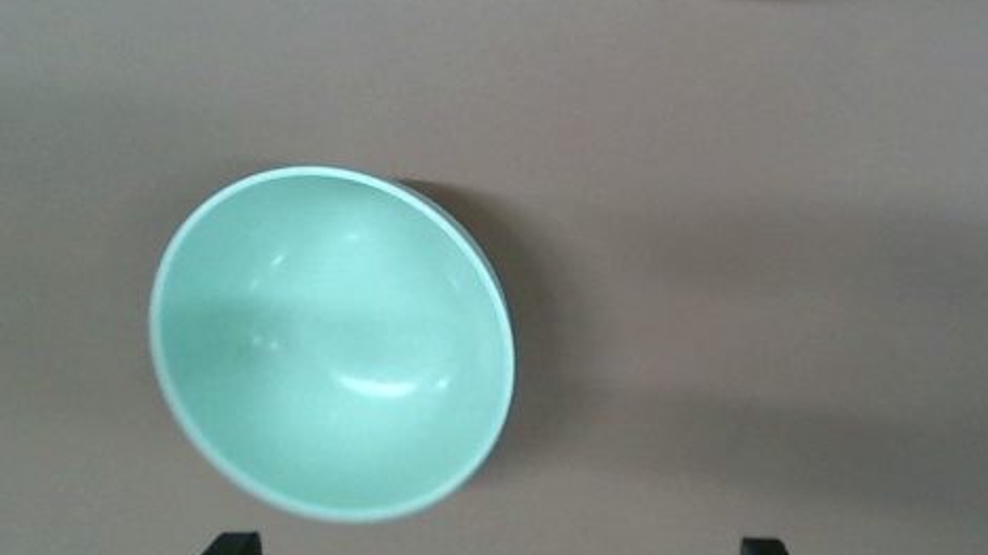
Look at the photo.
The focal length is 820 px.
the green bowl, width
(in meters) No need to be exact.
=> 0.13 m.
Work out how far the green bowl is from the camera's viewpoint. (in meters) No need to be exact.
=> 0.35 m.
